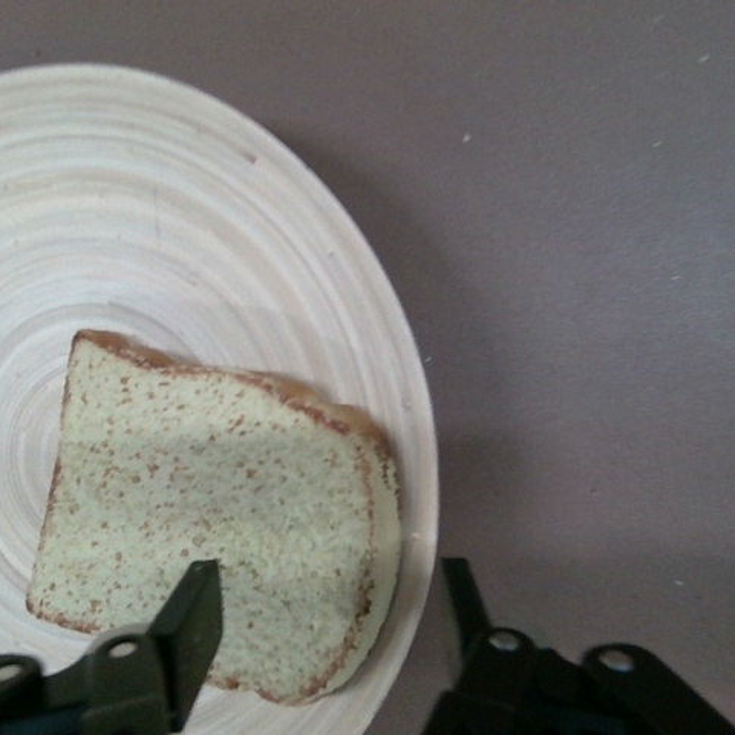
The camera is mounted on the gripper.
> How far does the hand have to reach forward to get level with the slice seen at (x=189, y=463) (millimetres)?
54 mm
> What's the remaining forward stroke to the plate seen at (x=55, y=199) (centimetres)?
9.0 cm
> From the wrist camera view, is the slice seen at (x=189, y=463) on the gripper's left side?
yes
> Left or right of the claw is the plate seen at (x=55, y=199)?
left
